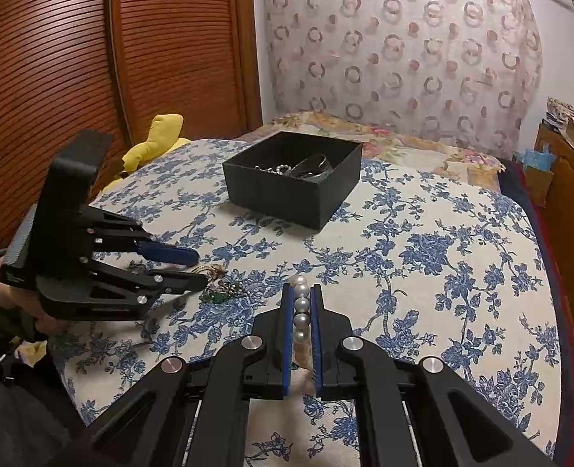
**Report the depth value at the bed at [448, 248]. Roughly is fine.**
Around 23 cm.

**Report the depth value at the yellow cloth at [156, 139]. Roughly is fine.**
Around 67 cm.

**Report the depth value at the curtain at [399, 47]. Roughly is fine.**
Around 143 cm.

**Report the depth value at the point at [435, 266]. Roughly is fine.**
Around 21 cm.

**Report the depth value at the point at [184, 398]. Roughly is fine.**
Around 6 cm.

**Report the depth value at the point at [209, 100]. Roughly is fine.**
Around 113 cm.

